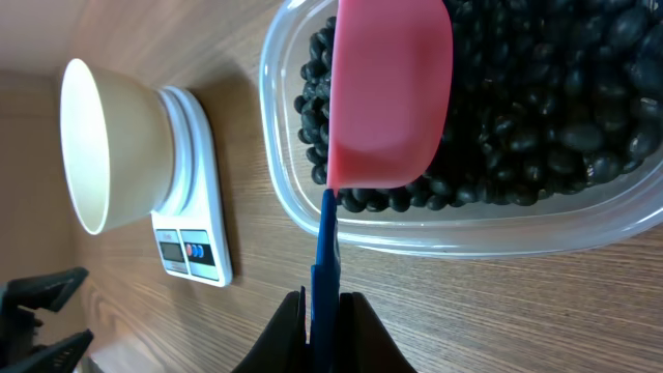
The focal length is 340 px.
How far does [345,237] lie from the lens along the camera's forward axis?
0.147m

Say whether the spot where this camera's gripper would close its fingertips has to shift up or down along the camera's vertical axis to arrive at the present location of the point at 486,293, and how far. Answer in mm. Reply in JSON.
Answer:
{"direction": "down", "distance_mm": 23}

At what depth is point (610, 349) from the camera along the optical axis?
0.478ft

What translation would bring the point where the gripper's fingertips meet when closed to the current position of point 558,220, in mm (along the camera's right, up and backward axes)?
(68, 25, -3)

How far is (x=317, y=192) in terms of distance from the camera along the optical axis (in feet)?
0.570

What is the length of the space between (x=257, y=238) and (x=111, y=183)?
0.131 metres

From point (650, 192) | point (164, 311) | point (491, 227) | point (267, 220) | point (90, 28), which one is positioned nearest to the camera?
point (650, 192)

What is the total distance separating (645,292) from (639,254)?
0.63 inches

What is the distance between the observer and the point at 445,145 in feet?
0.437

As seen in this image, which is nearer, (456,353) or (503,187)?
(503,187)

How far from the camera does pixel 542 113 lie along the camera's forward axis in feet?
0.370

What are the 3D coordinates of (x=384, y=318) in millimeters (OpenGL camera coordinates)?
(38, -90, -227)

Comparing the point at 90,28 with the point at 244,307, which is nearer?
the point at 244,307

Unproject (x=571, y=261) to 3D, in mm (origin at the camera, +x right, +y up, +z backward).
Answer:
(111, -35, -152)

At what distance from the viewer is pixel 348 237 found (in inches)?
5.73

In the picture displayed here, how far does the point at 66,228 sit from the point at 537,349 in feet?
3.685

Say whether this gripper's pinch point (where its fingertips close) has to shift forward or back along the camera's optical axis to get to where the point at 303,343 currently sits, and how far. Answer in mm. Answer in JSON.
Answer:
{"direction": "back", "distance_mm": 18}

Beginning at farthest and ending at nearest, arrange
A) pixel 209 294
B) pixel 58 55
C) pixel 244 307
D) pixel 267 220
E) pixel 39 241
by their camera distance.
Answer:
pixel 39 241 > pixel 58 55 > pixel 209 294 > pixel 244 307 > pixel 267 220

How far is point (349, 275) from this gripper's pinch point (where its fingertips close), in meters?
0.154

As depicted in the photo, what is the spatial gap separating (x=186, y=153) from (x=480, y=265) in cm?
27.4

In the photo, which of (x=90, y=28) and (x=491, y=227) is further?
(x=90, y=28)

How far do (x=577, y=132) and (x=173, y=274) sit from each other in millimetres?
440

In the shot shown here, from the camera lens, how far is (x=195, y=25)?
0.360 meters

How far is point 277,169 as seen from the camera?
0.567 feet

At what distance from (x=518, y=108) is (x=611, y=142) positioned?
2.9 cm

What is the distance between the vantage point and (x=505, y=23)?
0.382ft

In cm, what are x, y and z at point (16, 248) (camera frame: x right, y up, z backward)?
(-79.1, -15.7, -84.3)
